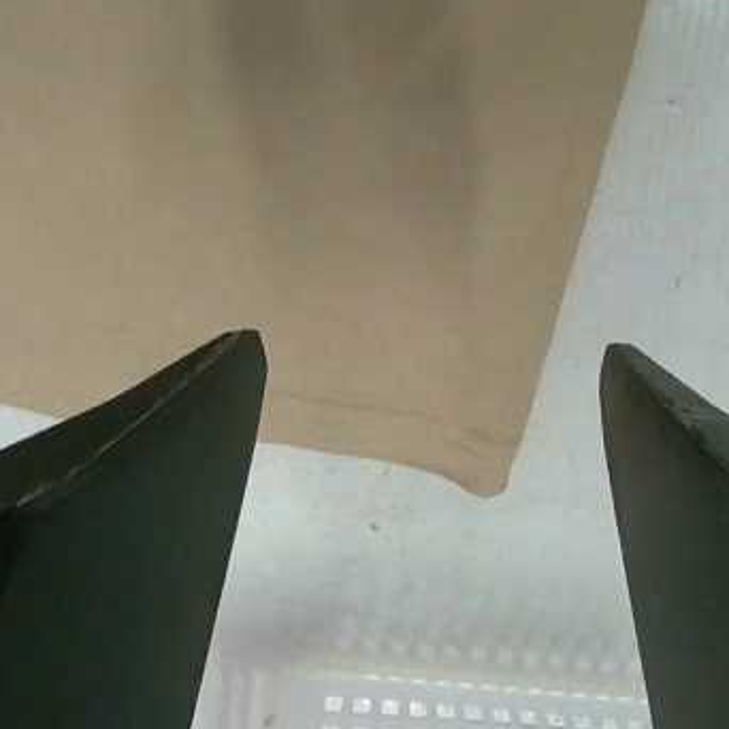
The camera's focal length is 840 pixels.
Q1. Looking down from my wrist, is the tan cloth seen at (177,41) off to my left? (yes/no)
A1. Yes

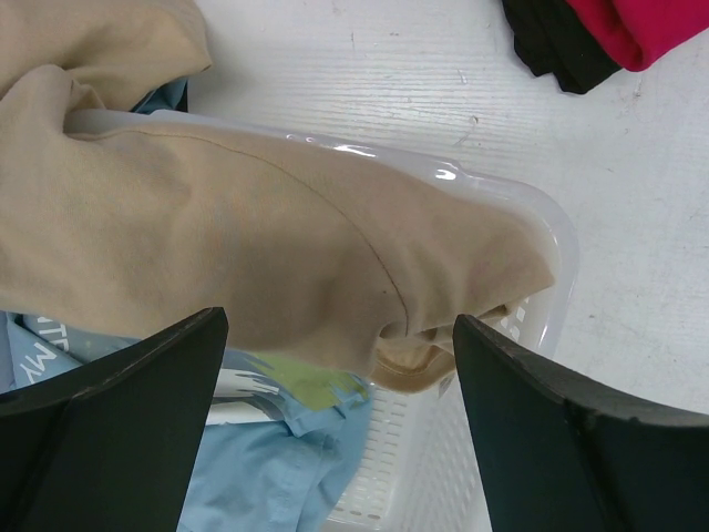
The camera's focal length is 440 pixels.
Q2. Looking down from my wrist, is the white basket seen at (417,481) off to my left? (yes/no)
A2. No

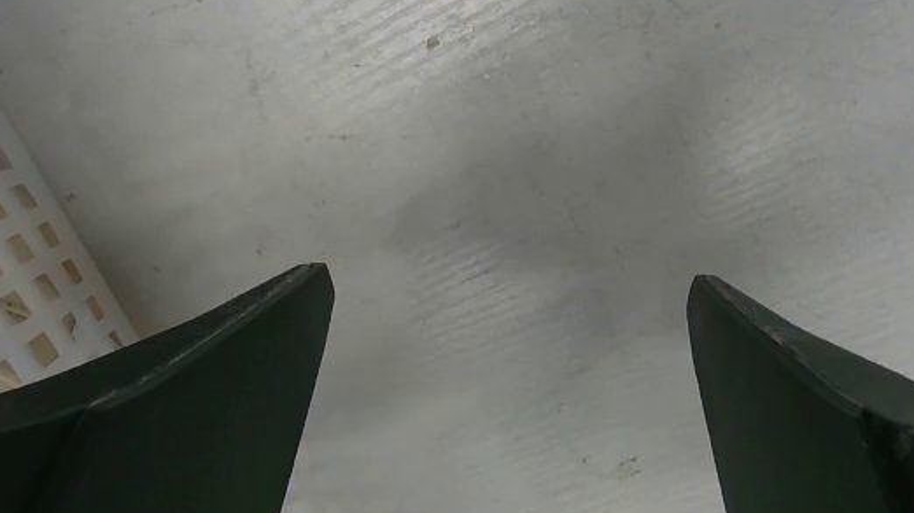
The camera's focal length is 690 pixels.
Q3. Looking down from my wrist, is the white basket seen at (48,314) off to my left? (yes/no)
A3. Yes

